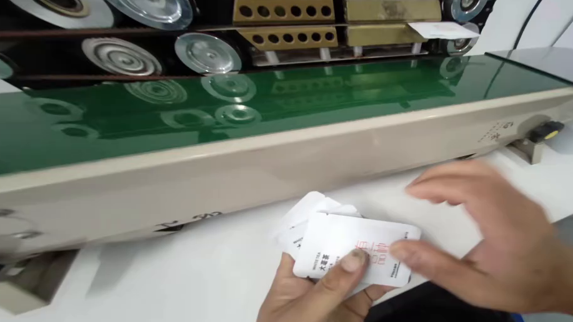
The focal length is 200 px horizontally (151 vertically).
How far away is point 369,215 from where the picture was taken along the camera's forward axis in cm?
22.2

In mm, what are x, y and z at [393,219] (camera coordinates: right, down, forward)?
(120, 94, 211)

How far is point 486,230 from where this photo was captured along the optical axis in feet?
0.223

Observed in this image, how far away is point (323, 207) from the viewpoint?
160 mm

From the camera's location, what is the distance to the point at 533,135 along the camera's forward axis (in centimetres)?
14.4

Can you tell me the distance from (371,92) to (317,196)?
0.728ft

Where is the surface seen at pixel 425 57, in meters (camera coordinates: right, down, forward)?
(0.180, -0.193, 0.229)

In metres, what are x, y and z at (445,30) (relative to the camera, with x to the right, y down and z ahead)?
(0.151, -0.180, 0.160)

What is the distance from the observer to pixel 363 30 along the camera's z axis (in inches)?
8.09

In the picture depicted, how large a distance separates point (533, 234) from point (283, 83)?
0.967ft

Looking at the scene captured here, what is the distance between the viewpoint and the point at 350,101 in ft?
0.924

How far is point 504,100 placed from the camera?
123mm

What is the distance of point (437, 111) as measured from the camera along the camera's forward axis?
0.434 feet

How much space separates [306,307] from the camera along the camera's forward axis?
0.410 feet
